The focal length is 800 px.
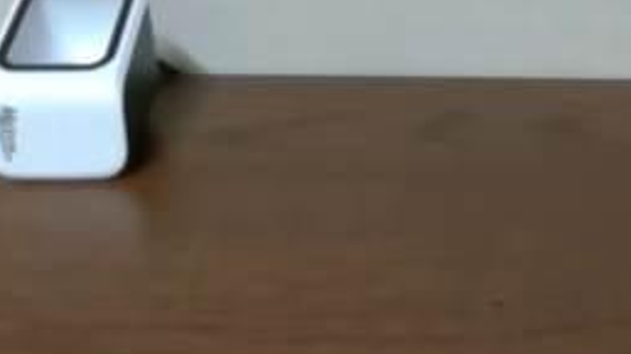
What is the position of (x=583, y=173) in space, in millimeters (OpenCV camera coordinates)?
(166, -2, 480)

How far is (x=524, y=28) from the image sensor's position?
574 millimetres

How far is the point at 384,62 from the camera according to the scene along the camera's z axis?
0.601 meters

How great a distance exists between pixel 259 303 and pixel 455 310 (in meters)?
0.095

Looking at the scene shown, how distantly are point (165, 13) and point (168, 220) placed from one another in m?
0.201

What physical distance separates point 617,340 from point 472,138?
0.206 metres

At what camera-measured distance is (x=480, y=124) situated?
0.545m

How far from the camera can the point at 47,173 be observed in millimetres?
499

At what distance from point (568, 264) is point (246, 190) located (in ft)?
0.633

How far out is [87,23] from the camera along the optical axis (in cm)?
50.8

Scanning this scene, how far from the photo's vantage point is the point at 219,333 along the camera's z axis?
371 millimetres

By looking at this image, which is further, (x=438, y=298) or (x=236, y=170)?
(x=236, y=170)

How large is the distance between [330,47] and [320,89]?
0.033 meters

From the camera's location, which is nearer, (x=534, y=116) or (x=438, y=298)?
(x=438, y=298)

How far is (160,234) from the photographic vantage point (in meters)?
0.446

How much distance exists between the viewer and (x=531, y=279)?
392 mm

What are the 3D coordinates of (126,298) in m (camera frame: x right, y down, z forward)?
(-0.091, 0.059, 0.397)

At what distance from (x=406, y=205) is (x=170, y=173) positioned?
5.89 inches

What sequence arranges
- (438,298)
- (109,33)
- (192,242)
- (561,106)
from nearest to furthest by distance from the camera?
(438,298)
(192,242)
(109,33)
(561,106)

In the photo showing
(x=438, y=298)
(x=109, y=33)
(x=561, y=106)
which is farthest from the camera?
(x=561, y=106)

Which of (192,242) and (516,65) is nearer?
(192,242)

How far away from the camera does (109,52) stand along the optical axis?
487 millimetres

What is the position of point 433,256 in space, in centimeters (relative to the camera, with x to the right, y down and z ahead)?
(6.3, 4.2, 41.4)
